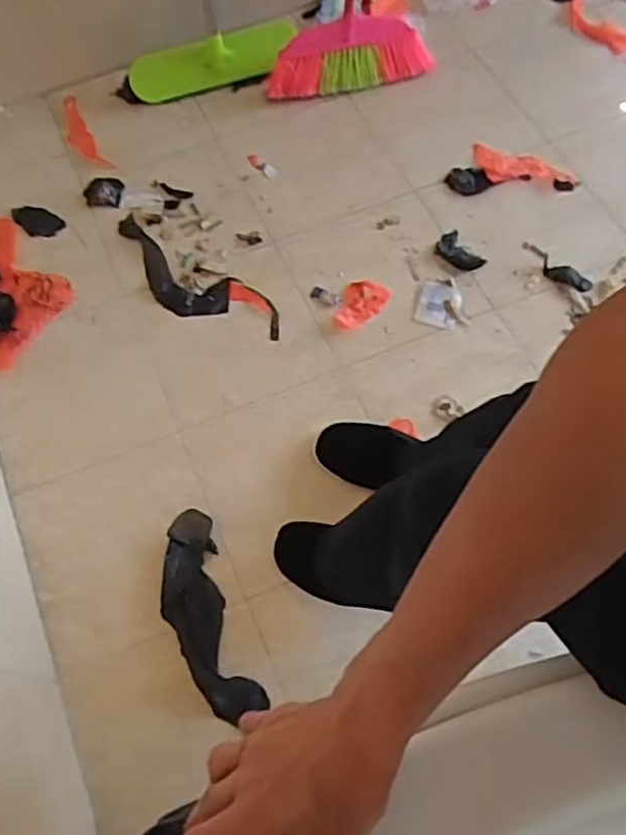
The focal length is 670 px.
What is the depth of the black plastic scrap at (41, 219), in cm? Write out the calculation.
Edge pixels: (12, 220), (66, 223)
Real size ≈ 10.2 cm
Size in pixels = √((66 − 12)² + (223 − 220)²) = 54 px
Distance from the camera = focal length × real size ÷ size in pixels = 670 × 10.2 ÷ 54 = 126.6 cm
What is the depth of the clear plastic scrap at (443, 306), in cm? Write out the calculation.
Edge pixels: (413, 316), (464, 316)
Real size ≈ 9.1 cm
Size in pixels = 464 − 413 = 51 px
Distance from the camera = focal length × real size ÷ size in pixels = 670 × 9.1 ÷ 51 = 119.5 cm
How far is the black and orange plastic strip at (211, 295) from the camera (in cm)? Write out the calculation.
Edge pixels: (118, 233), (279, 331)
Real size ≈ 34.0 cm
Size in pixels = √((279 − 118)² + (331 − 233)²) = 188 px
Distance from the camera = focal length × real size ÷ size in pixels = 670 × 34.0 ÷ 188 = 121.2 cm
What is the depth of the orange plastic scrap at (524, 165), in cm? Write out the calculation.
Edge pixels: (472, 156), (576, 181)
Real size ≈ 20.4 cm
Size in pixels = √((576 − 472)² + (181 − 156)²) = 107 px
Distance from the camera = focal length × real size ÷ size in pixels = 670 × 20.4 ÷ 107 = 127.7 cm
